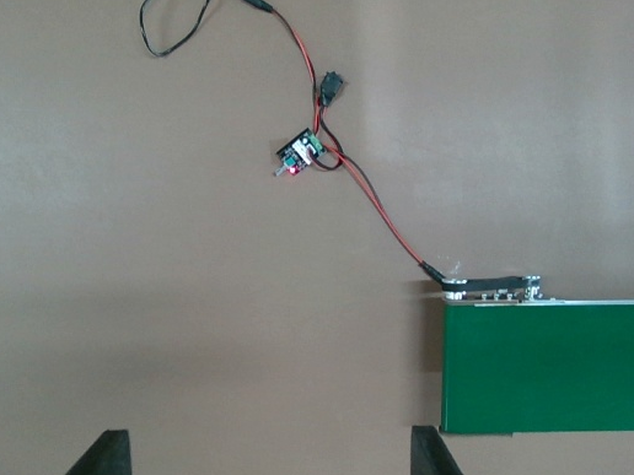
(1) Report the point-to-point distance between pixel [154, 468] and pixel [42, 474].
A. 51.1 centimeters
B. 7.8 centimeters
C. 14.6 centimeters
D. 27.3 centimeters
Solution: C.
(2) At what distance from the camera does pixel [610, 171] appear?
A. 101.2 centimeters
B. 59.6 centimeters
Solution: B.
(3) i need the depth for pixel [356, 74]
A. 40.6 centimeters
B. 57.9 centimeters
Solution: B.
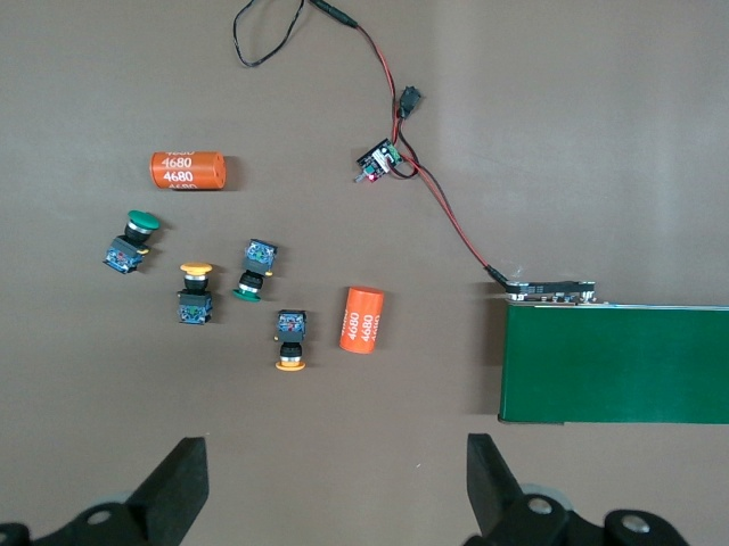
(4) Report the point-to-point distance between pixel [572, 405] and pixel [418, 274].
A. 62.4 centimeters
B. 39.9 centimeters
C. 25.5 centimeters
Solution: C.
(5) At what distance from the camera does pixel [572, 405] appear?
A. 55.1 centimeters
B. 95.1 centimeters
Solution: A.
(6) i need the depth for pixel [695, 388]
A. 54.8 centimeters
B. 25.6 centimeters
C. 11.9 centimeters
Solution: A.
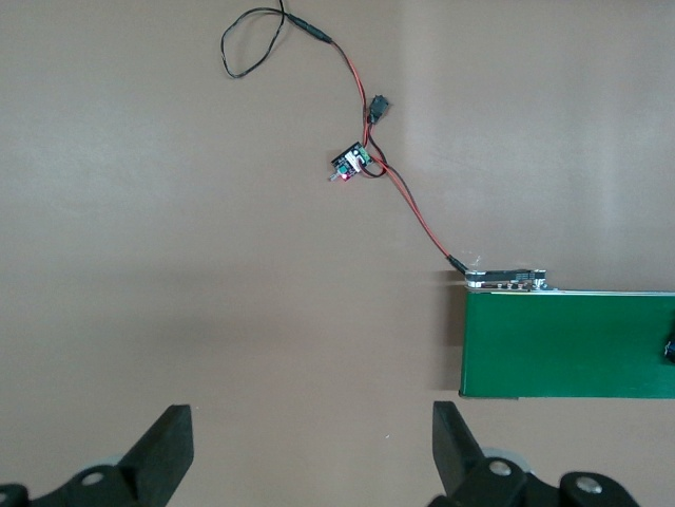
(7) Report the point-to-point distance between pixel [206, 359] and pixel [429, 245].
A. 55.3 centimeters
B. 38.6 centimeters
Solution: B.
(8) At what distance from the camera does pixel [429, 245] appear?
A. 61.4 centimeters
B. 125.1 centimeters
C. 14.8 centimeters
D. 30.1 centimeters
Solution: A.
(9) i need the depth for pixel [305, 320]
A. 16.5 centimeters
B. 32.2 centimeters
C. 122.2 centimeters
D. 62.7 centimeters
Solution: D.
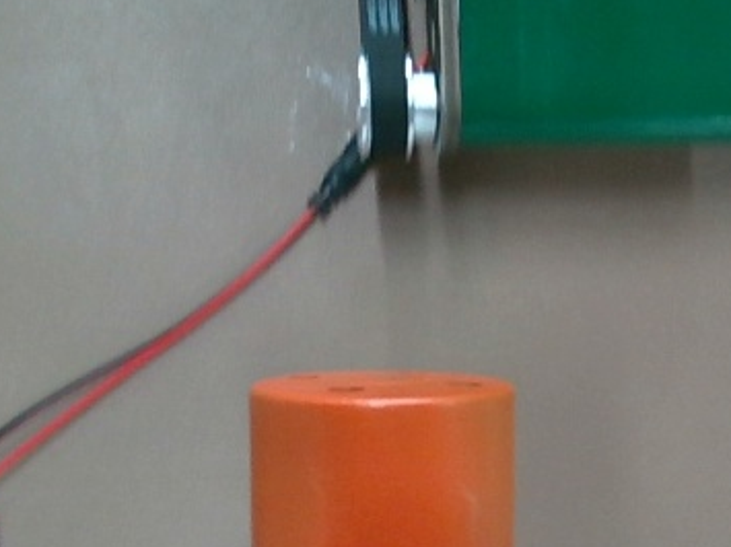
(10) Report the point-to-point distance between pixel [314, 439] and pixel [686, 545].
A. 51.6 centimeters
B. 112.5 centimeters
C. 23.7 centimeters
Solution: C.
(11) At what distance from the camera does pixel [314, 439] appear?
A. 19.6 centimeters
B. 6.8 centimeters
C. 11.6 centimeters
Solution: C.
(12) i need the depth for pixel [497, 264]
A. 29.0 centimeters
B. 20.1 centimeters
C. 13.9 centimeters
D. 41.9 centimeters
Solution: A.
